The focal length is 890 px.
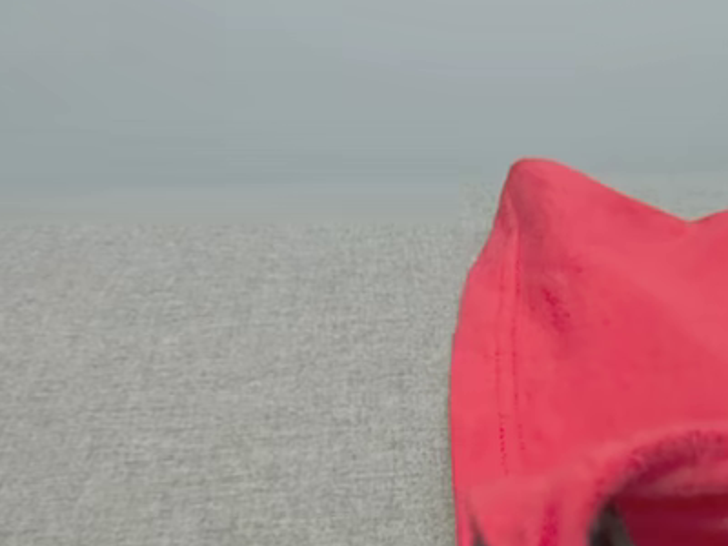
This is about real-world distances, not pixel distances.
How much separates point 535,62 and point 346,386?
43.5 cm

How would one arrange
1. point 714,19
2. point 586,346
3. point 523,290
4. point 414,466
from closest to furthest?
point 414,466 → point 586,346 → point 523,290 → point 714,19

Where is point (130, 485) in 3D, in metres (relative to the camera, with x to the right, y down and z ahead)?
(-0.052, 0.048, 0.211)

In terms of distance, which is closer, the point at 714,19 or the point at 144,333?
the point at 144,333

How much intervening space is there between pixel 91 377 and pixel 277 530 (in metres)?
0.08

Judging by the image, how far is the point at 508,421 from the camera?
208mm

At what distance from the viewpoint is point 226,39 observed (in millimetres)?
625

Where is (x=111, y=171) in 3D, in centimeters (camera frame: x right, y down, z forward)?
(-16.2, -6.3, 66.9)

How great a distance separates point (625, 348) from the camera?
8.76 inches

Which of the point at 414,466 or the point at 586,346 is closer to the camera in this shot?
the point at 414,466

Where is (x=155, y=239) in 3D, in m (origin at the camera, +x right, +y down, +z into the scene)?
(-0.070, -0.010, 0.340)

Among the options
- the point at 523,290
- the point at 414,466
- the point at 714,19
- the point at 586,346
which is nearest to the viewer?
the point at 414,466

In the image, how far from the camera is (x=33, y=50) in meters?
0.64

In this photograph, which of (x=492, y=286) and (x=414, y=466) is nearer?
(x=414, y=466)

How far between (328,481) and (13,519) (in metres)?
0.07

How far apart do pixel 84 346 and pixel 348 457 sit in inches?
3.77

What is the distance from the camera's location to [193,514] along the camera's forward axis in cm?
20.0

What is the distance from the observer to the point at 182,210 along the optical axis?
370 mm

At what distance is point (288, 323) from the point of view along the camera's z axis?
27.0 cm

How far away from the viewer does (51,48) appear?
0.64 meters

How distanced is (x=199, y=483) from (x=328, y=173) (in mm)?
468

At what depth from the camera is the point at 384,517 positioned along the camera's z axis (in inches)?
7.48

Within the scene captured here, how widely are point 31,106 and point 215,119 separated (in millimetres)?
112
